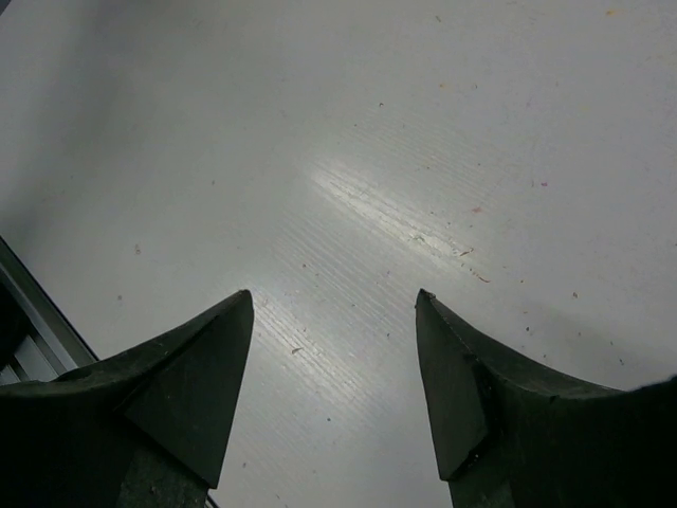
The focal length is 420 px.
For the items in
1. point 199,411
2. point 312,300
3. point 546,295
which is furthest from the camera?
point 312,300

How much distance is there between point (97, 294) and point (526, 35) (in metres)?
0.374

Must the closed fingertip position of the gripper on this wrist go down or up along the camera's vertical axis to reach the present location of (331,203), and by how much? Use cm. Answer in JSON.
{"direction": "up", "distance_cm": 5.2}

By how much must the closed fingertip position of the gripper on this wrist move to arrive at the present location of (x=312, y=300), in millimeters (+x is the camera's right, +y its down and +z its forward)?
(-17, 13, 126)

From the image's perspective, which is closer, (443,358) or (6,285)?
(443,358)

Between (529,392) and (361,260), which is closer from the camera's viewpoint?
(529,392)

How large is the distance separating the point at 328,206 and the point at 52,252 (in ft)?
0.866

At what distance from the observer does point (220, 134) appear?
33.5cm

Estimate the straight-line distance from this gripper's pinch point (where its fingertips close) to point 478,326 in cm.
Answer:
12.3

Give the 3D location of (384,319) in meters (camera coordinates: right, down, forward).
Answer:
(0.023, 0.042, 0.257)

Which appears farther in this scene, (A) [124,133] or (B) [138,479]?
(A) [124,133]

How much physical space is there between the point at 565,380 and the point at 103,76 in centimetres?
47.2

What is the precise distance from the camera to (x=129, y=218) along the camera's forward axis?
0.346 metres

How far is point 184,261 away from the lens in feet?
1.039

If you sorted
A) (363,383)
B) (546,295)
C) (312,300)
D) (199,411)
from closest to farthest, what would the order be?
(199,411), (546,295), (363,383), (312,300)

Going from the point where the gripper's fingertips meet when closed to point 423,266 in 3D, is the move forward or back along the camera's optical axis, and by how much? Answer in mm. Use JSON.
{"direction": "forward", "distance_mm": 108}

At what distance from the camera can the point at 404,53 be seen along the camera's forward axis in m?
0.298

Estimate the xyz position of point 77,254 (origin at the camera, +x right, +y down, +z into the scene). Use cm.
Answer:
(-23.3, 0.2, 35.6)

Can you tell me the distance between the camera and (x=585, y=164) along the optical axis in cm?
24.1

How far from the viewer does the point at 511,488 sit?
0.218 feet

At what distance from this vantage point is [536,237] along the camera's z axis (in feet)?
0.788

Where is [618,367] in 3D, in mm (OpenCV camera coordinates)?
(140, 60, 212)

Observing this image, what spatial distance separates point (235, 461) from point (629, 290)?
0.836 feet

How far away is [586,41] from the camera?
0.258 m

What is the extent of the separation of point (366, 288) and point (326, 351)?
0.048 m

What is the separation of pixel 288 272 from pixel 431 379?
18.2cm

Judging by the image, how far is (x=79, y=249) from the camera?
1.170ft
